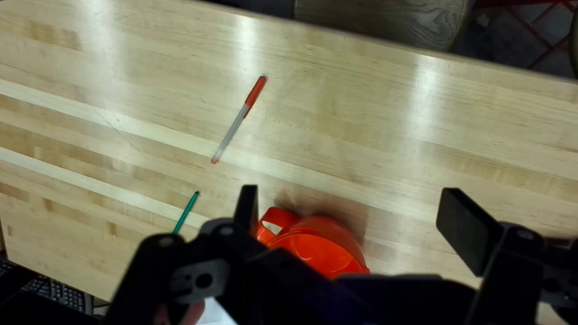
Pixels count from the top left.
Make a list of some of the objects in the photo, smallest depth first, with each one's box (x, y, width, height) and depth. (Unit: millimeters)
- red pen: [211, 76, 56, 88]; 437 mm
- orange cup: [256, 207, 114, 72]; 483 mm

